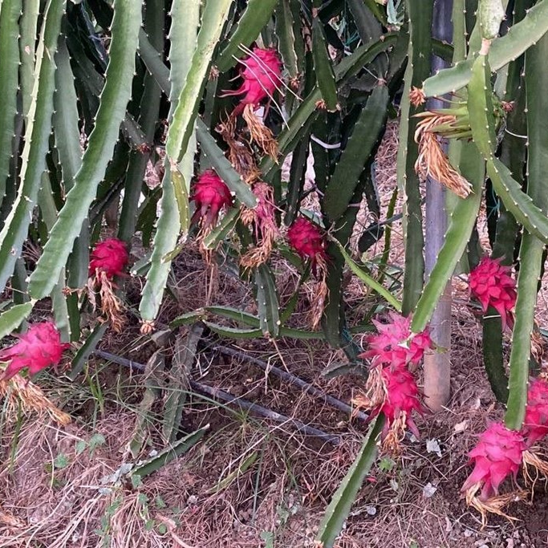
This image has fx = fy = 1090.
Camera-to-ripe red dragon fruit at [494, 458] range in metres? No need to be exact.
1.6 meters

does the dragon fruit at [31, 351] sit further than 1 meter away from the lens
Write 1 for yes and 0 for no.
1

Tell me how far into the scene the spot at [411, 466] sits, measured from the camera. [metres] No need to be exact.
2.2 meters

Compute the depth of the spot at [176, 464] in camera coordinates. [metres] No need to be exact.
2.2 meters

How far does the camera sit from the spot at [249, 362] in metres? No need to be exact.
2.4 meters

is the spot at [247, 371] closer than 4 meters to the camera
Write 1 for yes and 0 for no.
1

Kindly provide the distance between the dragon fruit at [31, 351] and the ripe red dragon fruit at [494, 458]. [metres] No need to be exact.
0.7 meters

